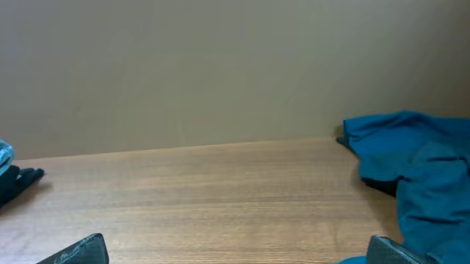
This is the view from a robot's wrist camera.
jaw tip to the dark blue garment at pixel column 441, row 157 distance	16.1 inches
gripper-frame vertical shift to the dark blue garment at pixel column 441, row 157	4.0 inches down
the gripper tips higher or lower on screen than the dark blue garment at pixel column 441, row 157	lower
